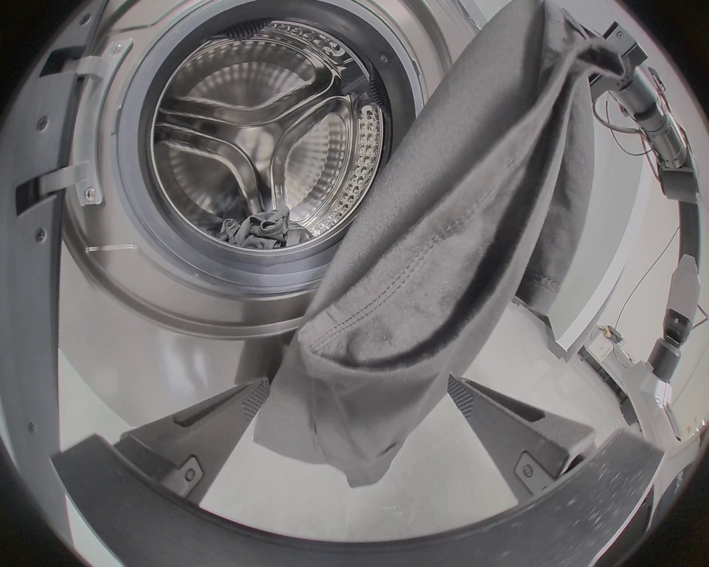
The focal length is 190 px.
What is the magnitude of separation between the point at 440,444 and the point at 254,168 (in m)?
0.802

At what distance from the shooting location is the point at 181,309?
0.156m

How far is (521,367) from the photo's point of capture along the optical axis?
80.0 centimetres

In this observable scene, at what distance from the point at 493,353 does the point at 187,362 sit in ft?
3.874

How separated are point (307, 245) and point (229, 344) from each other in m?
0.182

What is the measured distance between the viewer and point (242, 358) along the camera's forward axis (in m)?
0.239

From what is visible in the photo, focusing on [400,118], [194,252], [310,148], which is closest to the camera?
[194,252]

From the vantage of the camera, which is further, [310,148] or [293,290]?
[310,148]

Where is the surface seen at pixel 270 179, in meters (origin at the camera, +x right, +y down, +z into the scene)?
(-0.189, -0.234, 0.380)

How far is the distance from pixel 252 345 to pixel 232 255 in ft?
0.403

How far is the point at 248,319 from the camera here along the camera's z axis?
215 mm

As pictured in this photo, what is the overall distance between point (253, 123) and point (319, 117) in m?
0.160

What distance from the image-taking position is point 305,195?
0.475 metres

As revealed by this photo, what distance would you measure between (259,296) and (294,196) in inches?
13.44

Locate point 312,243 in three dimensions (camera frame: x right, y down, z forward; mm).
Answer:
(-65, -63, 297)

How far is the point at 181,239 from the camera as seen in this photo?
0.441 feet

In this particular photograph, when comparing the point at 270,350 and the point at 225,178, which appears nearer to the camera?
the point at 270,350

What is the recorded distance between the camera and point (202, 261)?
0.505 feet

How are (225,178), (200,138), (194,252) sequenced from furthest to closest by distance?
(225,178) → (200,138) → (194,252)

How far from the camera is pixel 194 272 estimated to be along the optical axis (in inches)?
5.89

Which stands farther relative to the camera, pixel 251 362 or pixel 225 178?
pixel 225 178

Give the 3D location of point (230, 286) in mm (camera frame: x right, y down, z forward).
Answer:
(-129, 4, 180)

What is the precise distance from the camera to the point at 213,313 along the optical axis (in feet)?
0.597
